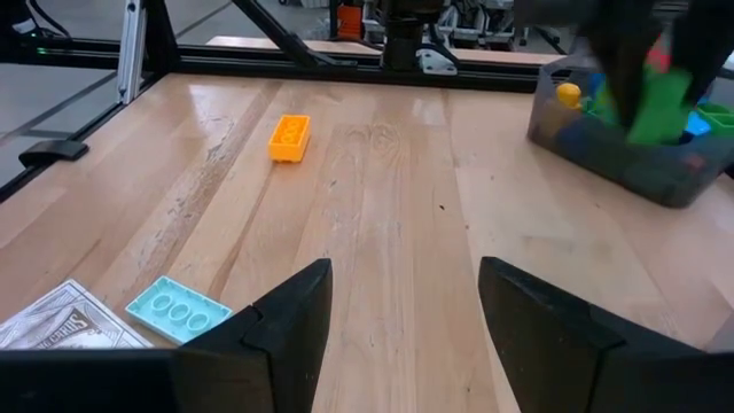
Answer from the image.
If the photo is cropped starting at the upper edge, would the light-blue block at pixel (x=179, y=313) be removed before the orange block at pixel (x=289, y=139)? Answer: No.
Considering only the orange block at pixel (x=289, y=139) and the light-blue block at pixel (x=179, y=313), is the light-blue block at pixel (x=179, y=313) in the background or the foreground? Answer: The foreground.
